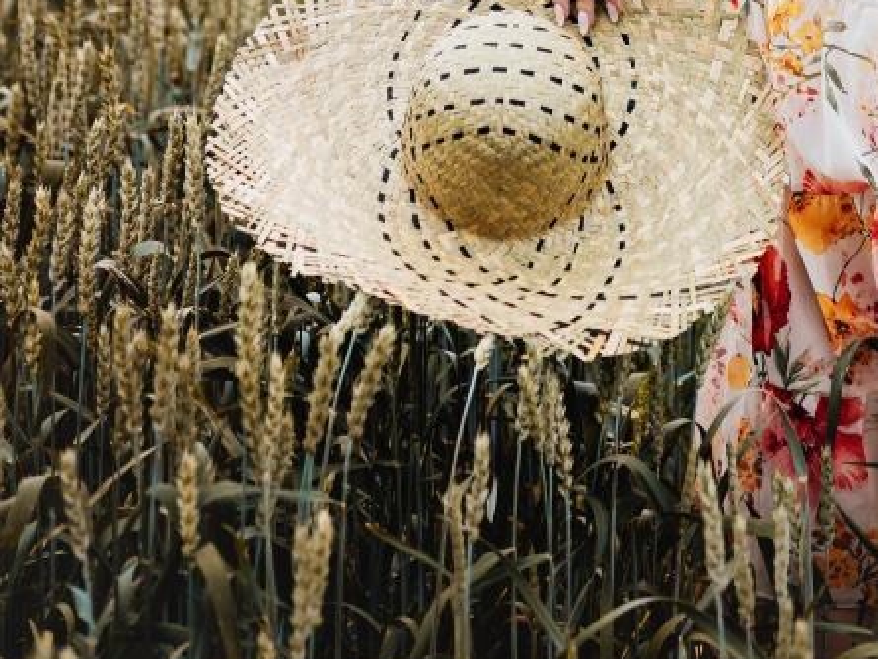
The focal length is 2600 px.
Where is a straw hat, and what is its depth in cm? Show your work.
Pixel: (504, 137)
Endpoints: (223, 85), (780, 188)
Size in the image = √((780 - 223)² + (188 - 85)²) = 566 px
Physical size ≈ 46.0 cm
Distance = focal length × physical size / size in the image = 2600 × 46.0 / 566 = 211.3 cm
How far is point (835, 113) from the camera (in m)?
2.025
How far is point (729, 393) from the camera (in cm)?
215.7
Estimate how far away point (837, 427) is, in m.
2.107
